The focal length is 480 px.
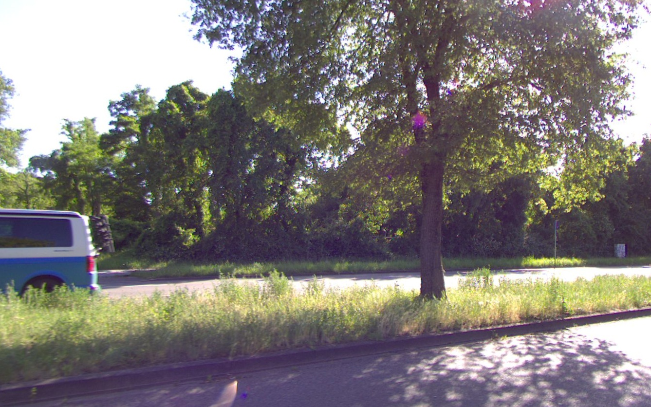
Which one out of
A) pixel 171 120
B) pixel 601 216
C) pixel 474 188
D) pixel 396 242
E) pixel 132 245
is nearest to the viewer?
pixel 474 188

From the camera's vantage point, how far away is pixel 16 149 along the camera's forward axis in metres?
40.8

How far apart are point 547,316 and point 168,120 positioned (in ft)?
79.3

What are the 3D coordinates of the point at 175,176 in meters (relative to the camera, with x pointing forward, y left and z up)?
(29.84, 9.16, 1.54)

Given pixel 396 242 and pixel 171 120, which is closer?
pixel 171 120

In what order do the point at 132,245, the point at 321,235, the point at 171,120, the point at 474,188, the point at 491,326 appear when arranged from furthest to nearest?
1. the point at 321,235
2. the point at 171,120
3. the point at 132,245
4. the point at 474,188
5. the point at 491,326

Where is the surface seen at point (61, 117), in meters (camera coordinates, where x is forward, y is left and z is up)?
(56.61, 30.02, 9.37)

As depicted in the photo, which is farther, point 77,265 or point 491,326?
point 77,265

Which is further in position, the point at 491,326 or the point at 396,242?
the point at 396,242

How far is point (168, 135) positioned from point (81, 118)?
115 ft

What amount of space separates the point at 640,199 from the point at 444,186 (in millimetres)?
50932

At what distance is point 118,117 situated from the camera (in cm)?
3395

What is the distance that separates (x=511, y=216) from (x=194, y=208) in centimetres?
2686

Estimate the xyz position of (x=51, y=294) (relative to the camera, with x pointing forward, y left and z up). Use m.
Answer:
(9.41, 5.29, -1.70)

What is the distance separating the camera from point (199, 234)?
29406 millimetres

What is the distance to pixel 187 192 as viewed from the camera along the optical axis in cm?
2935

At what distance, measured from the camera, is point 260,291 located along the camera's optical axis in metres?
9.51

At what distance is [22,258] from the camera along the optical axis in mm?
9261

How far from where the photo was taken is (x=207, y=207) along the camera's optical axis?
31200 millimetres

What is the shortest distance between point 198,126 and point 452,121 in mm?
23547

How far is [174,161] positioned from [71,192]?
112ft

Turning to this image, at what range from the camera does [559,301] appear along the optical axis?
825 cm

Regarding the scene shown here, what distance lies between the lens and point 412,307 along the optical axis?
6.83 meters
